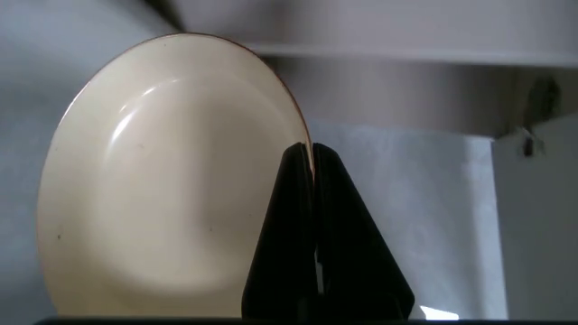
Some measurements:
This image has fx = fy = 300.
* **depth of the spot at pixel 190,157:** 16.2 centimetres.
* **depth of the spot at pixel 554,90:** 32.8 centimetres.
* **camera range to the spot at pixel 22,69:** 39.8 centimetres.
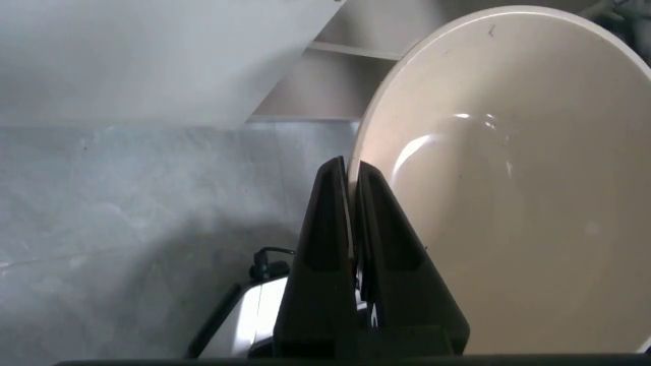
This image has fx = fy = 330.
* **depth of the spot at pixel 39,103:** 43.5 centimetres.
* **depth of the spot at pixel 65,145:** 61.9 centimetres.
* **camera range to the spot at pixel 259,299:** 52.4 centimetres.
